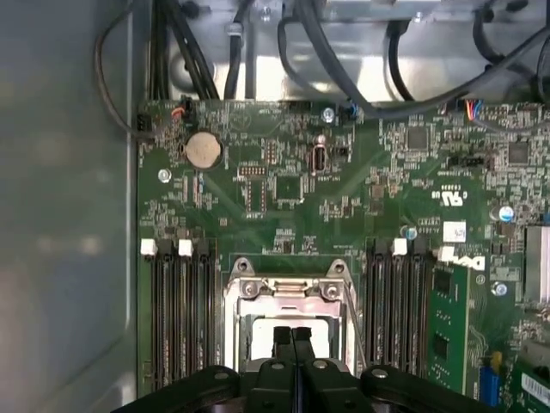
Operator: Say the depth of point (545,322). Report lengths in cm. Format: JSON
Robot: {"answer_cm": 19.4}
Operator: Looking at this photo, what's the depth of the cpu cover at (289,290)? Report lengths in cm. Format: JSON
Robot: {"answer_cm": 19.2}
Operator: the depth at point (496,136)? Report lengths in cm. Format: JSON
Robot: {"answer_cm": 19.4}
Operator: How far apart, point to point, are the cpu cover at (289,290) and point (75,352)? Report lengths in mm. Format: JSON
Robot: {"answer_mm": 107}
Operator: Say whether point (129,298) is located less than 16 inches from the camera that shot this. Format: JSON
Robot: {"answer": true}
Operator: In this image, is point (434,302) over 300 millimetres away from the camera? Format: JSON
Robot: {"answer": false}
